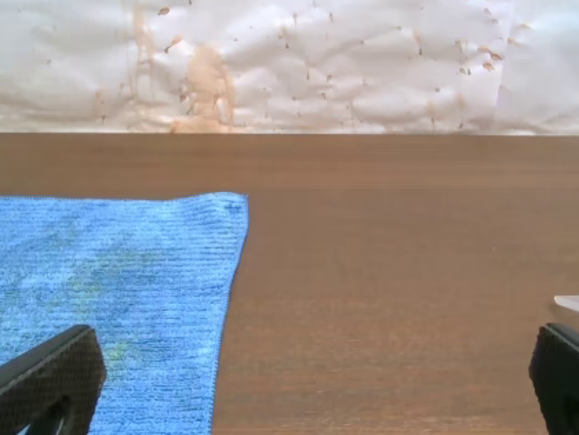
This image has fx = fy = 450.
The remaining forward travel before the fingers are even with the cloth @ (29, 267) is 21.5 cm.
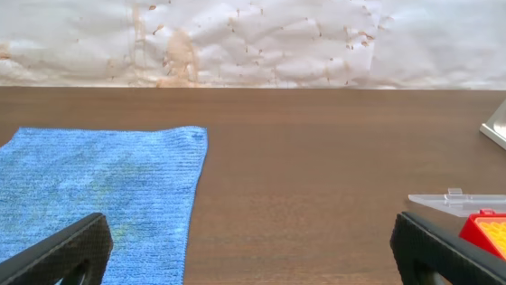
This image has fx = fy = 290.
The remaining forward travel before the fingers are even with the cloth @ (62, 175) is 21.6 cm.
